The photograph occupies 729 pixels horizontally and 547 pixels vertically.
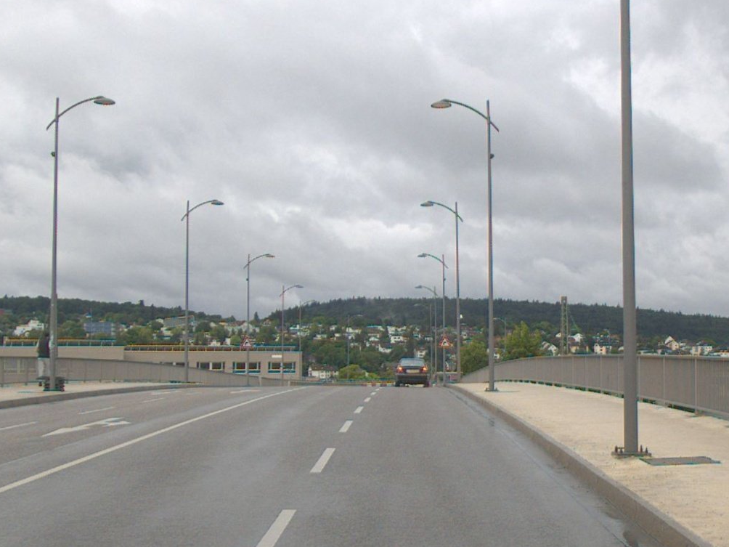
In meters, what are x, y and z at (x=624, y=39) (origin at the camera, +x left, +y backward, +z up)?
(-3.09, -13.90, 2.65)

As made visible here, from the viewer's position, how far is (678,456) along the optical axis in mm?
11733

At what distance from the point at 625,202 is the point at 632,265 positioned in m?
0.71

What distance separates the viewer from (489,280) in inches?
1419

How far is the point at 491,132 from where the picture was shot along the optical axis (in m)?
36.6

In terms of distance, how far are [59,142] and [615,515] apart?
102 feet

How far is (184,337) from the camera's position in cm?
5859

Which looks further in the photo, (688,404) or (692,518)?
(688,404)

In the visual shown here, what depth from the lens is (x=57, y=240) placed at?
3665 centimetres

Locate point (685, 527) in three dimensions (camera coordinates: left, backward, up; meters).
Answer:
(-2.22, -7.96, -1.68)

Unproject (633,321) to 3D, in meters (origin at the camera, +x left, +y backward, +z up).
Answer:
(-3.15, -13.57, -0.53)

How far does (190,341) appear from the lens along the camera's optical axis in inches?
2300

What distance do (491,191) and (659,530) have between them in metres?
29.0

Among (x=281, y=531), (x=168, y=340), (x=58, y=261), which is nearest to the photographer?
(x=281, y=531)

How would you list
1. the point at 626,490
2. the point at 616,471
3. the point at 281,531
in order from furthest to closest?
1. the point at 616,471
2. the point at 626,490
3. the point at 281,531

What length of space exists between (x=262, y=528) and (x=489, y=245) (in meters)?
28.6

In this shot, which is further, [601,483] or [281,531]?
[601,483]

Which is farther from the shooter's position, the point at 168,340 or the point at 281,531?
the point at 168,340

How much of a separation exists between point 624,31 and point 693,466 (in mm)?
5412

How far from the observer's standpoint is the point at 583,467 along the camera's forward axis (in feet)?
42.1

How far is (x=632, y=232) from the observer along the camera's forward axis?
13700mm

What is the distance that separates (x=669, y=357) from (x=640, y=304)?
8686mm

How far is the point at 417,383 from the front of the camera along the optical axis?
5706cm
